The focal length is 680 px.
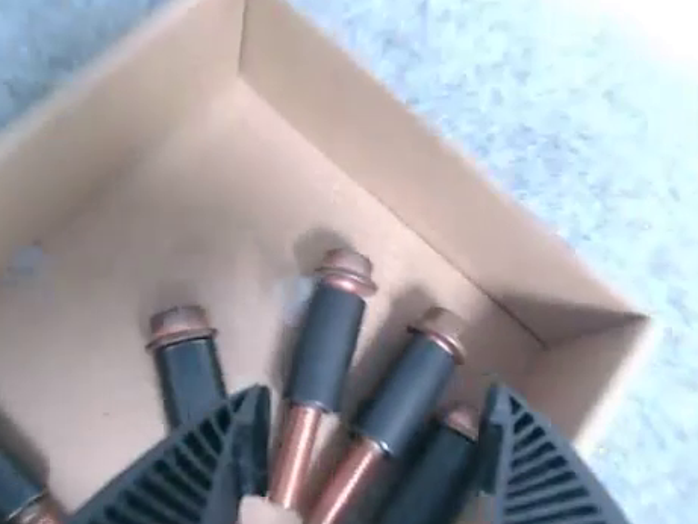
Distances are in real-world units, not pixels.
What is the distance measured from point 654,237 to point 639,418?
74 millimetres

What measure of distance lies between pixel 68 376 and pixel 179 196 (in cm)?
6.7

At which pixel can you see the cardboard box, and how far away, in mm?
(81, 143), 185 mm

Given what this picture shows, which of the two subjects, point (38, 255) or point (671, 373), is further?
point (671, 373)

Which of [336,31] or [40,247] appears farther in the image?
[336,31]

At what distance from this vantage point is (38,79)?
227mm

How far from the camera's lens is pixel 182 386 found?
19.1 centimetres

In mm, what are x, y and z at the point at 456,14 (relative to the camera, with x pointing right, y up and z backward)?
(45, 103, -289)

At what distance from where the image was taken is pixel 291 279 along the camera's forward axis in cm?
22.7

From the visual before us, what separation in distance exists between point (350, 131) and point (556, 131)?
109mm

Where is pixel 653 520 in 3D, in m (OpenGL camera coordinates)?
(0.105, -0.089, -0.238)

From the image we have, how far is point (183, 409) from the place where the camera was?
0.19 meters

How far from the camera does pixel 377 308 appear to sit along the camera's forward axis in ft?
0.74

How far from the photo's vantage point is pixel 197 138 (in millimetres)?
230

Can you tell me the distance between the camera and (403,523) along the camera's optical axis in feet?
0.62

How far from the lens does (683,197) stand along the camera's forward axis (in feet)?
0.95

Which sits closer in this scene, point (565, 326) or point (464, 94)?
point (565, 326)

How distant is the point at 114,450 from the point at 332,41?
0.13 meters
